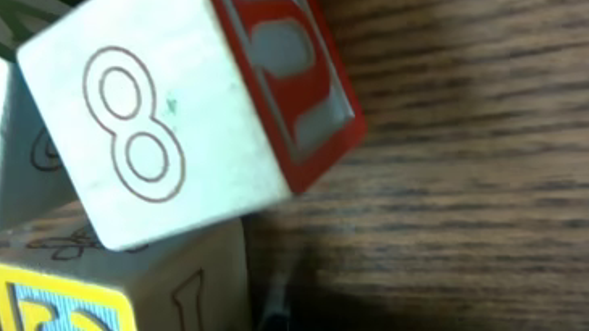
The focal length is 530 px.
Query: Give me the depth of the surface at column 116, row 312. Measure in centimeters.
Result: About 7.3 centimeters.
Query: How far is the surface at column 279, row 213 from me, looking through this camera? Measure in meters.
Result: About 0.092 meters.
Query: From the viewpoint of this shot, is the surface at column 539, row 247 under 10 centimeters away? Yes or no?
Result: Yes.
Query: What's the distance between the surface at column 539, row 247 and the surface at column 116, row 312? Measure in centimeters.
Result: About 6.1 centimeters.
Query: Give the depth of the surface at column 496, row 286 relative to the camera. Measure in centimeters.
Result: About 8.0 centimeters.
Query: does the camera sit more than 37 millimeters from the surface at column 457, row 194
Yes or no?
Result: Yes.
